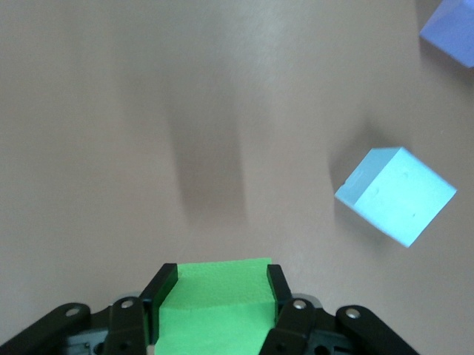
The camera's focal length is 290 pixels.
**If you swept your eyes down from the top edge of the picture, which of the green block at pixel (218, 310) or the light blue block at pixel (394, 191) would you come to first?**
The light blue block

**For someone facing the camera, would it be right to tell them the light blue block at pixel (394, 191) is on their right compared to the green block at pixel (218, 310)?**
No

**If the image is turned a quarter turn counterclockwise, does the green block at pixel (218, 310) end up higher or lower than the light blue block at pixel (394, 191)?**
Lower

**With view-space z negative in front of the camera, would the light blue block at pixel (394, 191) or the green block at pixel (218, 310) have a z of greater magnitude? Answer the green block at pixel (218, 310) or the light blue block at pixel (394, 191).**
The light blue block

